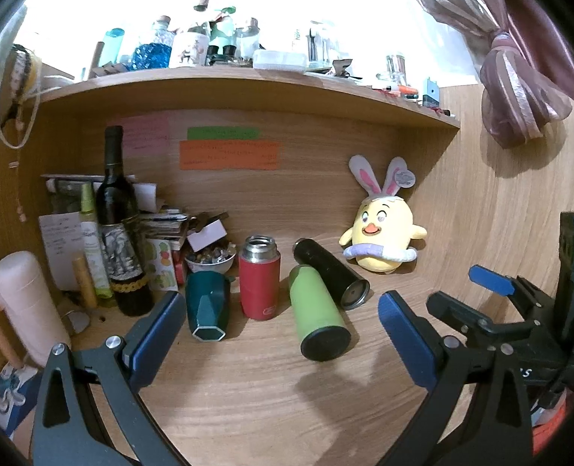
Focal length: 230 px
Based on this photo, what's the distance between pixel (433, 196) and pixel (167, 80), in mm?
541 mm

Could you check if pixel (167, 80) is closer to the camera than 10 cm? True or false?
false

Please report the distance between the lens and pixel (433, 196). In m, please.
0.445 m

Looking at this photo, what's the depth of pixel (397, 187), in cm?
50.8 cm

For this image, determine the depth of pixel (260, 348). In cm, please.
29.5 cm

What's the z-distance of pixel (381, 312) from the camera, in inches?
4.2 in

